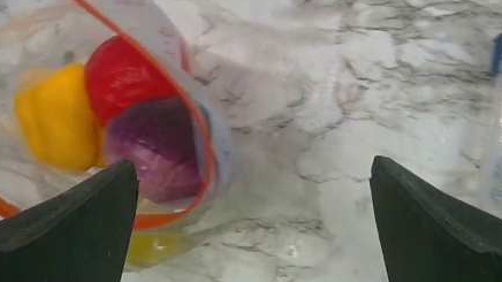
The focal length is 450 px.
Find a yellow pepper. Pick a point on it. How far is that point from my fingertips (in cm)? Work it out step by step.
Where the fingertips would meet: at (252, 170), depth ≈ 14.9 cm
Yellow pepper: at (54, 113), depth ≈ 31.4 cm
Forward = object depth - fingertip depth = 31.4 - 14.9 = 16.5 cm
Right of the fingertips ≈ -14.5 cm
Down from the fingertips ≈ -1.8 cm
Straight-line distance = √(forward² + right² + down²) = √(16.5² + (-14.5)² + (-1.8)²) = 22.0 cm
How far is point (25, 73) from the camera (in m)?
0.431
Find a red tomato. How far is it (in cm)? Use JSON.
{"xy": [121, 78], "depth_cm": 27.4}
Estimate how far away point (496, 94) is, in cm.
29.8
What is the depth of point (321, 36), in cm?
36.4
